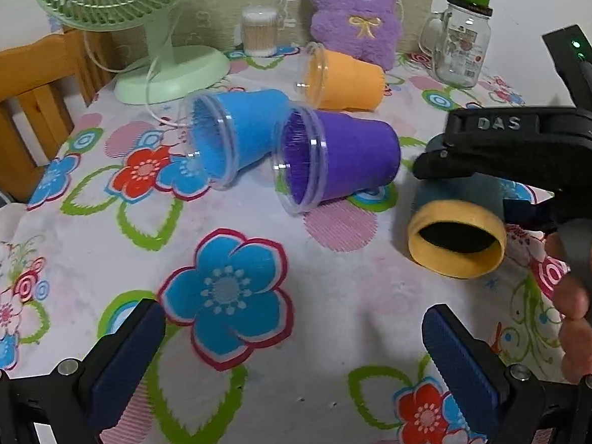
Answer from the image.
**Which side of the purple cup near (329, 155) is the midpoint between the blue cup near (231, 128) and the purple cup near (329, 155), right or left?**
left

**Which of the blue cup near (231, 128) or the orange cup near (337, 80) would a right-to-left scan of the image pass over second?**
the blue cup

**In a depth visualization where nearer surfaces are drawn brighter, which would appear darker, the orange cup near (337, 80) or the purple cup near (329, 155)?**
the orange cup

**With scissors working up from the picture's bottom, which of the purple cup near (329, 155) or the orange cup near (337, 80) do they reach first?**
the purple cup

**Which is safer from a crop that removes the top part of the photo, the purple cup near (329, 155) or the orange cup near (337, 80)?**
the purple cup

